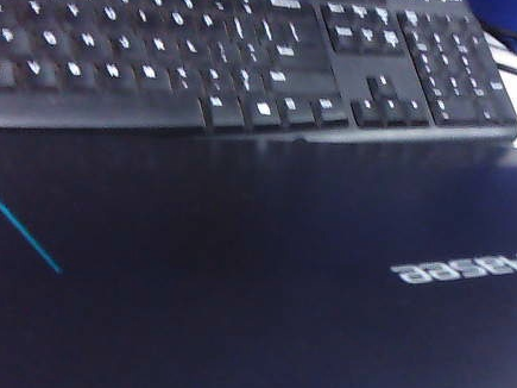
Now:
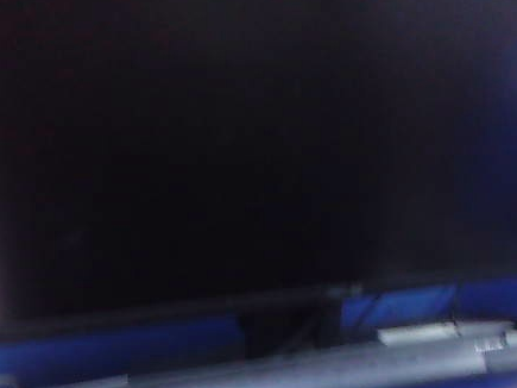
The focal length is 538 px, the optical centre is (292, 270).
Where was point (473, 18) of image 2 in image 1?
out of view
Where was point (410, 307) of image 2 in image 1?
out of view
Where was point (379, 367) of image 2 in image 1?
out of view
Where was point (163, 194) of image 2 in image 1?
out of view
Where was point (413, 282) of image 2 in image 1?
out of view
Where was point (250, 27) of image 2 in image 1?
out of view
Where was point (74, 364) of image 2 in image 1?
out of view
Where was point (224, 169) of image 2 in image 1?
out of view
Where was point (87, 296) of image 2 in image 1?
out of view
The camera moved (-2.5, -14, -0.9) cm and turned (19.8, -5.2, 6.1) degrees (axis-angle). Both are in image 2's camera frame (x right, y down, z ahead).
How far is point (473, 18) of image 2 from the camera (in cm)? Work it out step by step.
Match in image 1: out of view, so can't triangulate
Depth by eye ≈ 29.7 cm
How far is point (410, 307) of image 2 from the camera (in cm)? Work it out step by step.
Match in image 1: out of view, so can't triangulate
Depth by eye ≈ 61.0 cm
